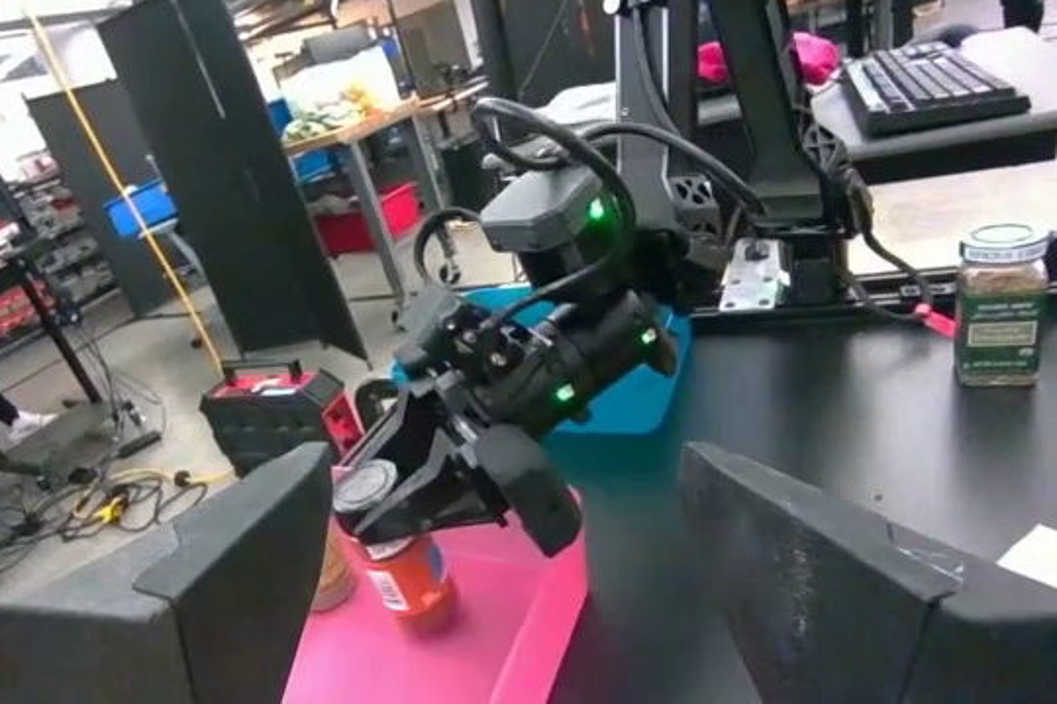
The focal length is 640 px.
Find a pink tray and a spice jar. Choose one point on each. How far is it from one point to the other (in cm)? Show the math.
Pink tray: pixel (477, 655), depth ≈ 37.2 cm
Spice jar: pixel (1001, 289), depth ≈ 41.8 cm
Gap across the image ≈ 41.4 cm
Depth gap = 41.8 - 37.2 = 4.6 cm
Straight-line distance = √(gap across the image² + depth gap²) = √(41.4² + 4.6²) = 41.7 cm
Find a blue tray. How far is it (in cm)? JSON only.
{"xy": [630, 408], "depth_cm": 50.6}
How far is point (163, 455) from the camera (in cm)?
277.8
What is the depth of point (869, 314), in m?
0.560
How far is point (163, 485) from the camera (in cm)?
254.0
